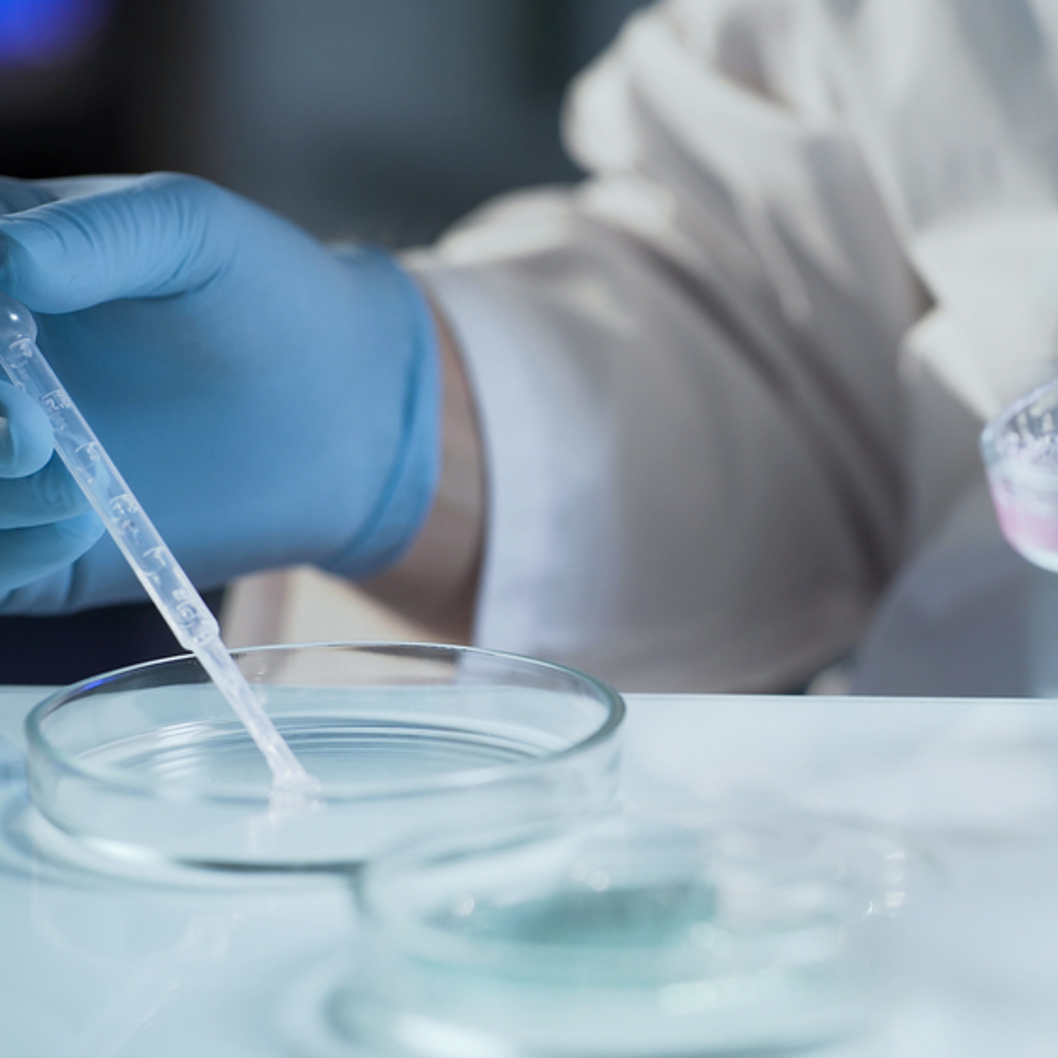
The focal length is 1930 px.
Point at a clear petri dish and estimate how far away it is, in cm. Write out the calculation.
Pixel: (342, 733)
Edges: (32, 767), (613, 739)
Size in pixels = sqrt((613 - 32)^2 + (767 - 739)^2) = 582 px
Physical size: about 9.0 cm
Depth = focal length * physical size / size in pixels = 1930 * 9.0 / 582 = 29.8 cm
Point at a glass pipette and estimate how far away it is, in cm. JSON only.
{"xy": [91, 466], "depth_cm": 33.2}
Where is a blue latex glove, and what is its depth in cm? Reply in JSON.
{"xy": [155, 373], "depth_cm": 42.3}
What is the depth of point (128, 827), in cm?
26.4
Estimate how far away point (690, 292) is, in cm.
60.4
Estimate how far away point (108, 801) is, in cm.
26.3
